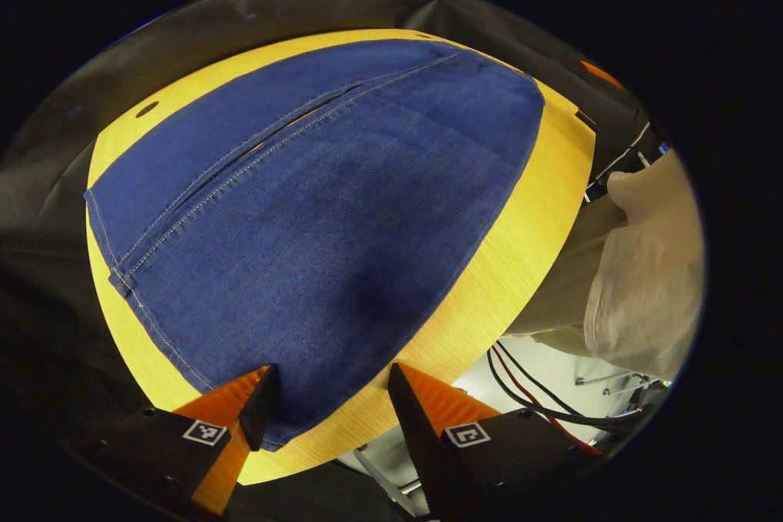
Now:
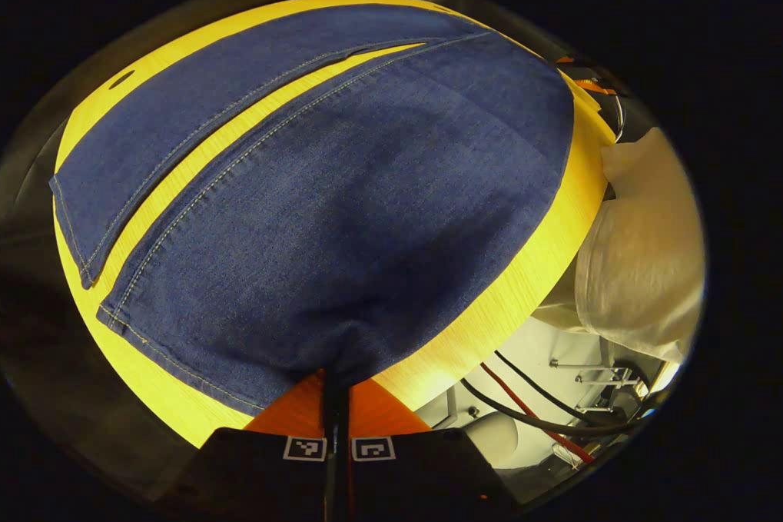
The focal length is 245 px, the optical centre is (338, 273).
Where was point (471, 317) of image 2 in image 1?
[474, 292]
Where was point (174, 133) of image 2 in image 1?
[208, 156]
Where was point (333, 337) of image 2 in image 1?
[344, 311]
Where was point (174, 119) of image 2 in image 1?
[208, 146]
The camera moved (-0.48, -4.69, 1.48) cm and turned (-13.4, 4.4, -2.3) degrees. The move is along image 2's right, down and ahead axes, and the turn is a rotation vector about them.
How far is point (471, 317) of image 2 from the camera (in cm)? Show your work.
Same point in image 1: (474, 292)
Lens distortion: too large to triangulate
Depth ≈ 13.1 cm
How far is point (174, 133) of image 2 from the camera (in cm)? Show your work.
Same point in image 1: (208, 156)
Lens distortion: too large to triangulate
Depth ≈ 12.2 cm
